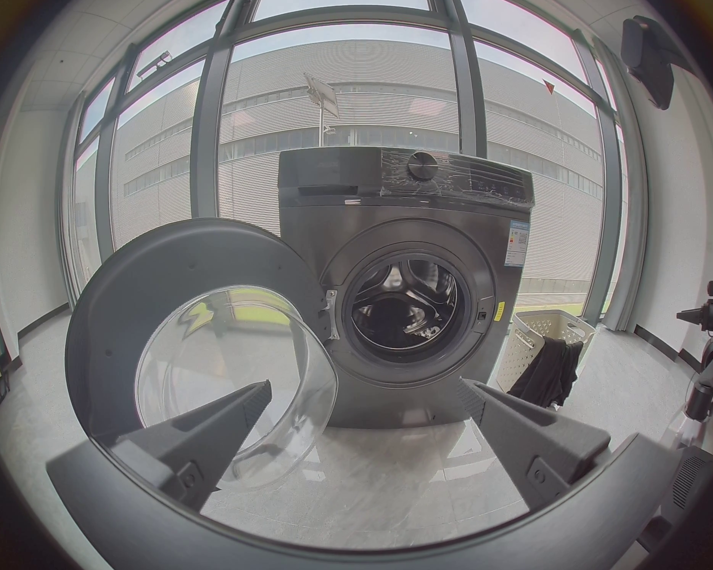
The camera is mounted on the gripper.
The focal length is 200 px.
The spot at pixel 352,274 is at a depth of 17.1 in.
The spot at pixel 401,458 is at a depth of 19.7 in.
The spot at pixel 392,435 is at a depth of 22.9 in.
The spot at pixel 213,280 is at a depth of 8.1 in.
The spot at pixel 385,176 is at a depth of 13.8 in.
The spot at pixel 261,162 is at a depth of 36.9 in.
